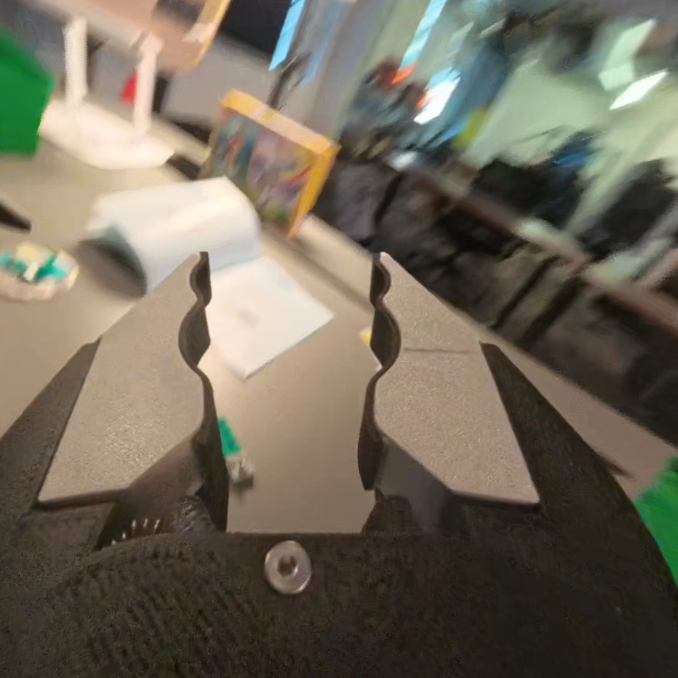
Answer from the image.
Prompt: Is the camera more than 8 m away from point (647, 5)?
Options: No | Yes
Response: No

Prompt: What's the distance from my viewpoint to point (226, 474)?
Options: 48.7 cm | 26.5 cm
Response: 26.5 cm

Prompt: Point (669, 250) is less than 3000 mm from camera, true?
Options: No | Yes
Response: No

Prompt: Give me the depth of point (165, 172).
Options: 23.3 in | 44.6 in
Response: 23.3 in

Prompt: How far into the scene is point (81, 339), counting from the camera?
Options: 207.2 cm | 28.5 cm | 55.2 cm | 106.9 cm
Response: 28.5 cm

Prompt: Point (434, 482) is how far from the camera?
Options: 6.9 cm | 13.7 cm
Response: 6.9 cm

